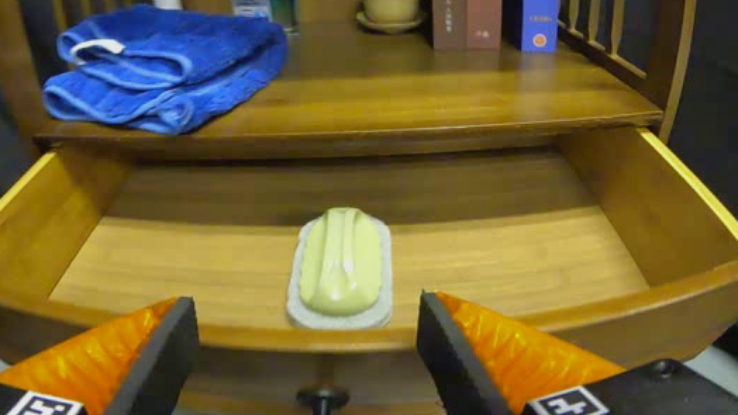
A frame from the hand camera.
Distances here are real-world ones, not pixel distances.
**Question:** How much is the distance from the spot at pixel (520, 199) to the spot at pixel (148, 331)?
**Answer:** about 37.4 cm

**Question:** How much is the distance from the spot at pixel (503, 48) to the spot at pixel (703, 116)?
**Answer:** about 60.0 cm

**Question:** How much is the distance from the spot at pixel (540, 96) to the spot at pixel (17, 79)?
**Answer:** about 44.1 cm

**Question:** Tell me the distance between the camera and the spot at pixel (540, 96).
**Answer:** about 35.7 cm

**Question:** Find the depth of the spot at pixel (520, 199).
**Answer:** about 42.9 cm

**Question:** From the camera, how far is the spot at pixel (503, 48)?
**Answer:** about 46.3 cm

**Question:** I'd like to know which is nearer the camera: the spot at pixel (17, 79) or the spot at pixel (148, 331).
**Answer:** the spot at pixel (148, 331)

